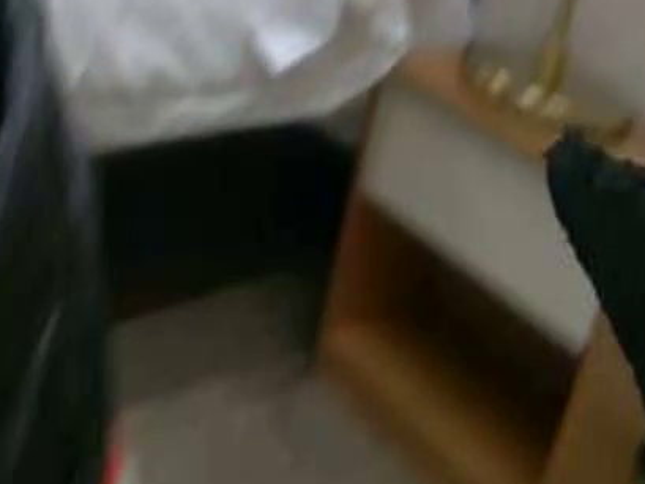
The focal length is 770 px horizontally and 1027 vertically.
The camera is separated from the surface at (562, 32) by 1140mm.
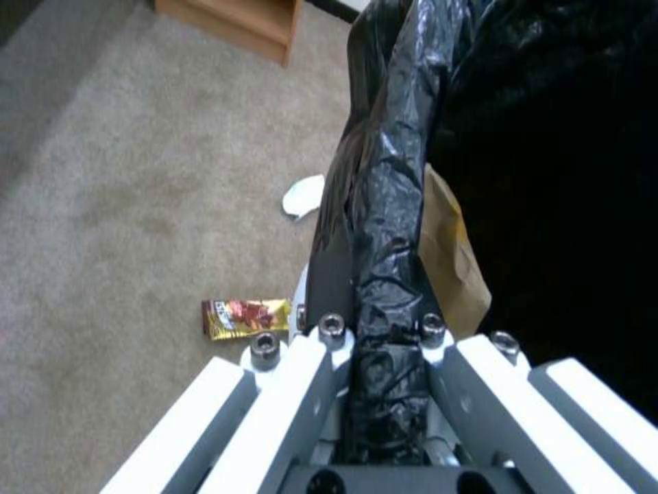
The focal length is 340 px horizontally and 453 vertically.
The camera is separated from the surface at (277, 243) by 746mm.
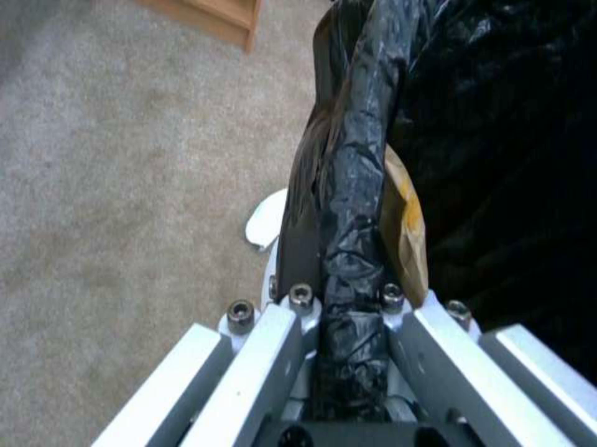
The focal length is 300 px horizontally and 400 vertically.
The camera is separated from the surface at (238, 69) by 816mm.
